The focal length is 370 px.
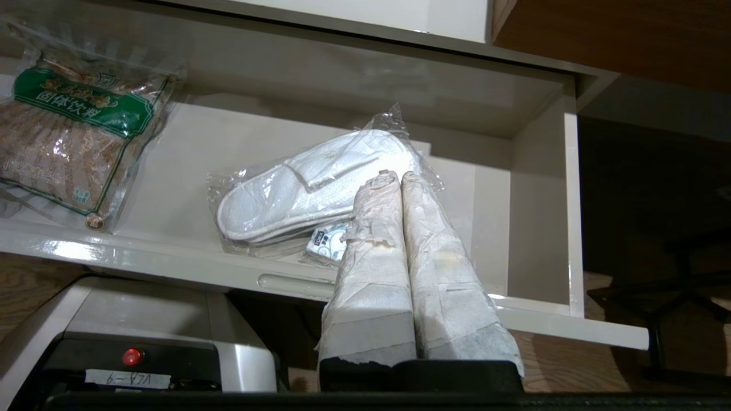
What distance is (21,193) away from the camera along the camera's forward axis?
469 millimetres

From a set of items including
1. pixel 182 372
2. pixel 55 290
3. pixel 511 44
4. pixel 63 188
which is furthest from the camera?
pixel 55 290

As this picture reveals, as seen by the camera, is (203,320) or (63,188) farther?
(203,320)

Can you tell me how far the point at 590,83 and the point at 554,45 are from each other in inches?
3.34

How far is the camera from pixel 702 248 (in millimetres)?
956

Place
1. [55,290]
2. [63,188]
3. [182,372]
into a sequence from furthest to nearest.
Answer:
[55,290]
[182,372]
[63,188]

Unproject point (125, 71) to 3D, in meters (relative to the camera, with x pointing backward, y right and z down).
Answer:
(-0.510, -0.342, -0.191)

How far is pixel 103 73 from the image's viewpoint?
51.4 cm

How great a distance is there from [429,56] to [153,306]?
56.7cm

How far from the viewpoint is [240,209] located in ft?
1.57

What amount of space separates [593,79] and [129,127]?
590 millimetres

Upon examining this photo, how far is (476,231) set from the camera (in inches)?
20.64

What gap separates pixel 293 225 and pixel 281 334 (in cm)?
46.4

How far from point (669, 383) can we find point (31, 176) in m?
1.29

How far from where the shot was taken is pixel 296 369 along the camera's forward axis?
81.6cm

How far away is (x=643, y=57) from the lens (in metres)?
0.36

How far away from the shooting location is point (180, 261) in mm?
326

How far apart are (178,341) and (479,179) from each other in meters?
0.54

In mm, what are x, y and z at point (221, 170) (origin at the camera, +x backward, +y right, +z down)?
(-530, -214, -54)

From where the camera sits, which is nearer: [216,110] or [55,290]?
[216,110]

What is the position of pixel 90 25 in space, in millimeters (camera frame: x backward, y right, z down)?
(-451, -347, -227)

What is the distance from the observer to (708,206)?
1001mm
